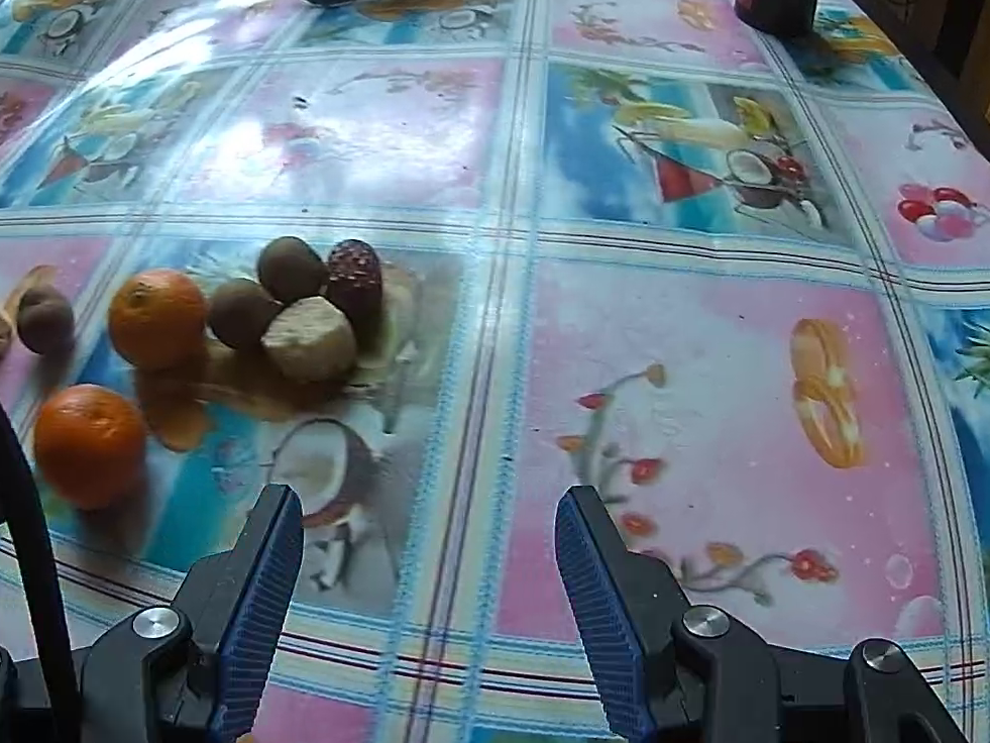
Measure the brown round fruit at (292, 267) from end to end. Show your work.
Actual size ≈ 1.9 cm
Edge pixels: (269, 292), (312, 248)
Size in the image = sqrt((312 - 269)^2 + (292 - 248)^2) = 62 px
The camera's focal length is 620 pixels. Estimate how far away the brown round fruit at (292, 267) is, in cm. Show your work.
Distance from the camera = focal length * actual size / size in the image = 620 * 1.9 / 62 = 19.0 cm
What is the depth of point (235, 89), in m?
0.30
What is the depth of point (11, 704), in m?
0.06
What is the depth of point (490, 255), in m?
0.21
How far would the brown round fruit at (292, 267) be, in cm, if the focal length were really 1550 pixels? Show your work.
Distance from the camera = focal length * actual size / size in the image = 1550 * 1.9 / 62 = 47.5 cm
